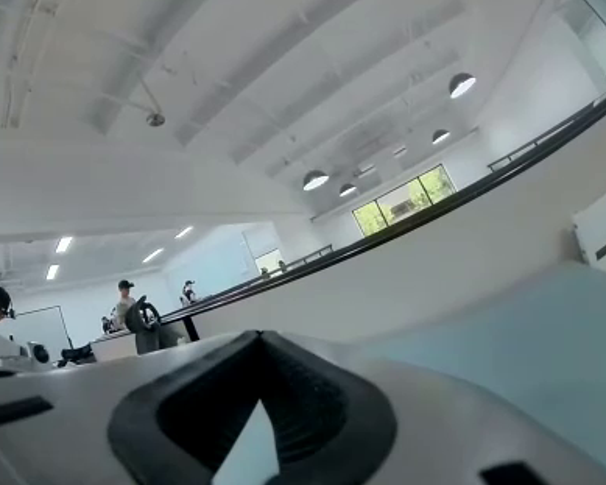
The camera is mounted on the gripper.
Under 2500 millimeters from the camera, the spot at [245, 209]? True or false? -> False
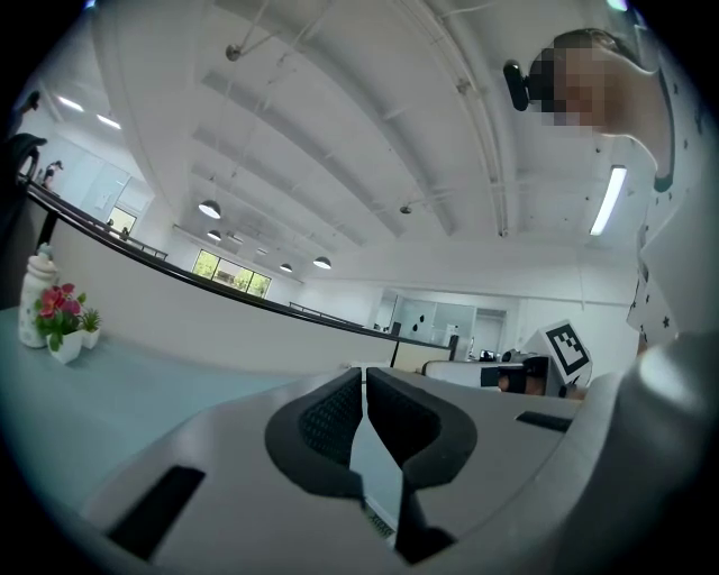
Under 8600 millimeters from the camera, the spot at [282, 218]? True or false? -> True
